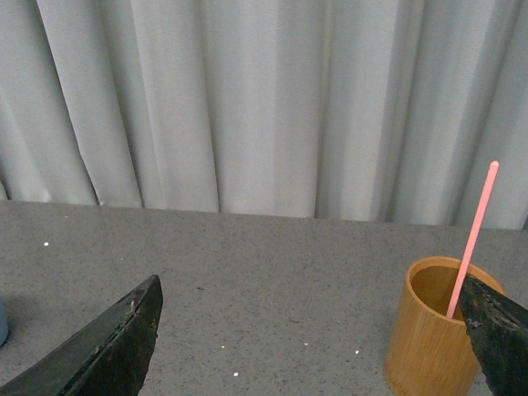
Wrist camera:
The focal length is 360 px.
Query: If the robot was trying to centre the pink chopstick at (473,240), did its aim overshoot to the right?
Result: no
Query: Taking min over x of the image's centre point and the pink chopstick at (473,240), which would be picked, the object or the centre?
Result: the centre
